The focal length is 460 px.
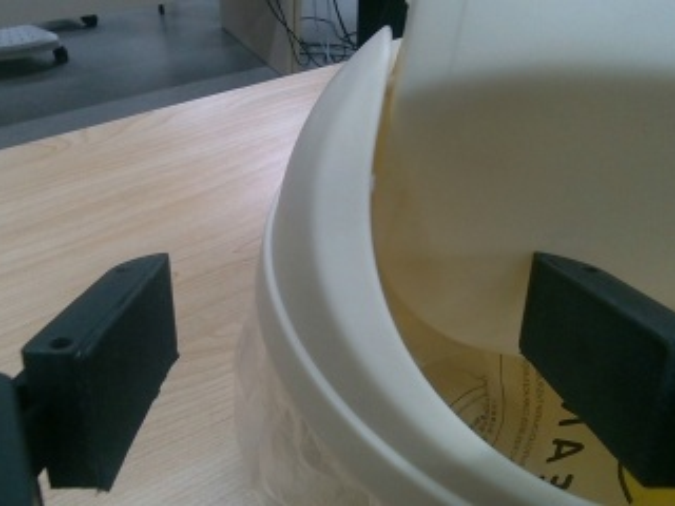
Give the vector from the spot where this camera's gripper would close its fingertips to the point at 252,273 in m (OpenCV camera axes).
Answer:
(-0.053, 0.005, 0.164)

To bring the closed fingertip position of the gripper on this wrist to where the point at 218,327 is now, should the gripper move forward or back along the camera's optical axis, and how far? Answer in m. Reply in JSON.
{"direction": "forward", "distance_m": 0.134}

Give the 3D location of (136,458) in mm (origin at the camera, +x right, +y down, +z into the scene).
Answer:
(-90, 92, 197)

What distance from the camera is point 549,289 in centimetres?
9.1

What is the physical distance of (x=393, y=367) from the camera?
0.240 feet

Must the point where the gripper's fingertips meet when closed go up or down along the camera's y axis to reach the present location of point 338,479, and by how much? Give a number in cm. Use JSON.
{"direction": "down", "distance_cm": 3.9}

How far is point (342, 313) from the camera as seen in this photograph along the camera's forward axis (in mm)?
76

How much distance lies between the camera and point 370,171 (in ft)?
0.26

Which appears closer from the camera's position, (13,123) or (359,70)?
(359,70)

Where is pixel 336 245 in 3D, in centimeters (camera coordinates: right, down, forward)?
(0.0, -0.1, 7.8)

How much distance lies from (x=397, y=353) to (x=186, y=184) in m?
0.29

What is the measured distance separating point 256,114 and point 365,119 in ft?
1.14

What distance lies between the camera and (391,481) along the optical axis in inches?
3.05

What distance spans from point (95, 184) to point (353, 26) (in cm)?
168.3

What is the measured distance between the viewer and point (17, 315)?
0.24 m

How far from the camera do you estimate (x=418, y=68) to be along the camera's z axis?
0.08 meters

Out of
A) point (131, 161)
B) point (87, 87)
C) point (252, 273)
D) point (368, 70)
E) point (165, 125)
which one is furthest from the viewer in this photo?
point (87, 87)

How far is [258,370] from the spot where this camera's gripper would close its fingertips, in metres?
0.04

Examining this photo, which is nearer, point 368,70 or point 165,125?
point 368,70

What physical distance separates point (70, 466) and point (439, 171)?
0.261 ft

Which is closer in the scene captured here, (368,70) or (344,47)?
(368,70)

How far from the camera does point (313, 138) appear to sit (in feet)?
0.29

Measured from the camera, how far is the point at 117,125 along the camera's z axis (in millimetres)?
374

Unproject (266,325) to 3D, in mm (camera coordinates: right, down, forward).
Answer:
(-15, 16, 99)

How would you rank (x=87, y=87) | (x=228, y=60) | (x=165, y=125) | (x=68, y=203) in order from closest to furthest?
1. (x=68, y=203)
2. (x=165, y=125)
3. (x=87, y=87)
4. (x=228, y=60)
